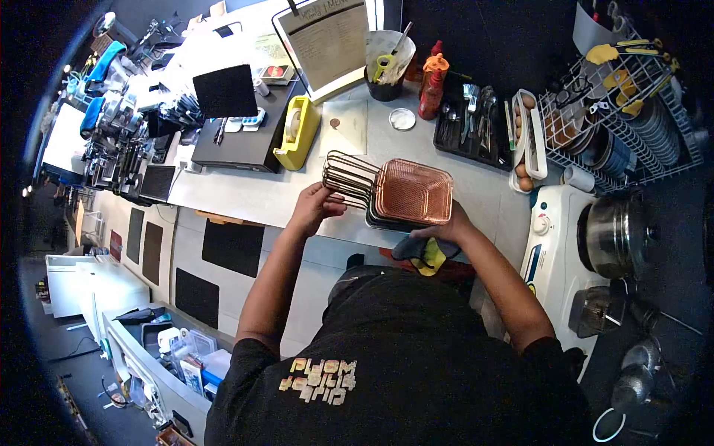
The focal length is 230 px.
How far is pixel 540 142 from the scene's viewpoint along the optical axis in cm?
51.7

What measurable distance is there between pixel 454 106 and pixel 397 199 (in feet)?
1.387

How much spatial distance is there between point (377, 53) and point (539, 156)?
1.848ft

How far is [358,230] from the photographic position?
0.610 m

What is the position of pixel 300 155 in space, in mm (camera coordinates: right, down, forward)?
(-209, -225, 609)

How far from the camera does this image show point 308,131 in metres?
0.605

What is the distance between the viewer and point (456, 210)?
1.568ft

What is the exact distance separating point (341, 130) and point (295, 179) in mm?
197

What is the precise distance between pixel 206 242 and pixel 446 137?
1.936 m

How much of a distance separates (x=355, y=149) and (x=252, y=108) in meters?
0.318

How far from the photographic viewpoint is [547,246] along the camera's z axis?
49.5 cm

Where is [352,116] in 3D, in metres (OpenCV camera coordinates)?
(-0.060, -0.350, 0.619)

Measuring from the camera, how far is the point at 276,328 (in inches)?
14.46

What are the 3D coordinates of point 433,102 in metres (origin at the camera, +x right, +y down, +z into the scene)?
(0.170, -0.366, 0.547)

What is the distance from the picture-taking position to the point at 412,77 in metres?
0.626

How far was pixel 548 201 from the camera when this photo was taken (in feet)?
1.694

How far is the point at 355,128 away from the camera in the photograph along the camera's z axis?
62.0 cm
